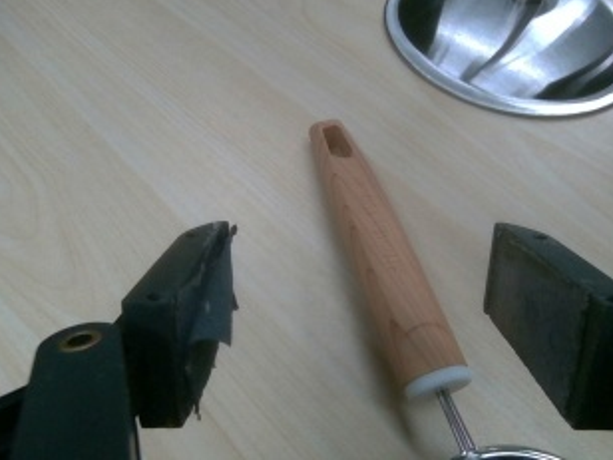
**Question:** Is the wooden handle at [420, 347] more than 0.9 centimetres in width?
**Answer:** Yes

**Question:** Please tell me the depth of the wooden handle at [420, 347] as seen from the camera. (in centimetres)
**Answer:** 13.1 centimetres

